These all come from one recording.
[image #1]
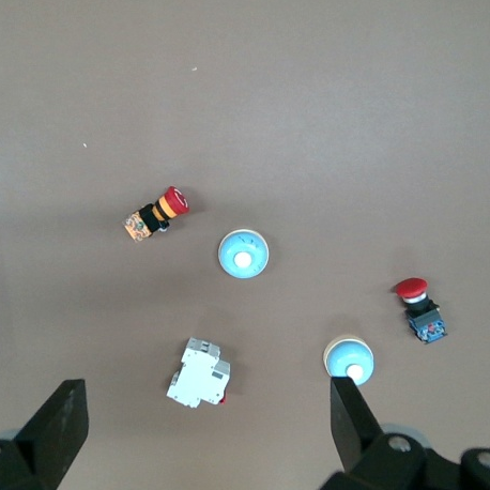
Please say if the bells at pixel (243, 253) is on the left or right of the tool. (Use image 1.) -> Right.
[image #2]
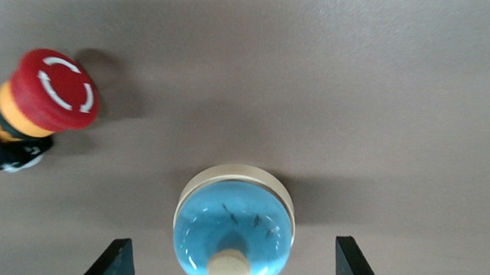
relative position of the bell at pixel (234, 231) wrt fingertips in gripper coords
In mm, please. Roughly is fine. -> Right: 1mm; up: 10mm; back: 8mm.
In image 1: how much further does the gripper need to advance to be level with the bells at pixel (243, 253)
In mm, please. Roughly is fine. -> Approx. 338mm.
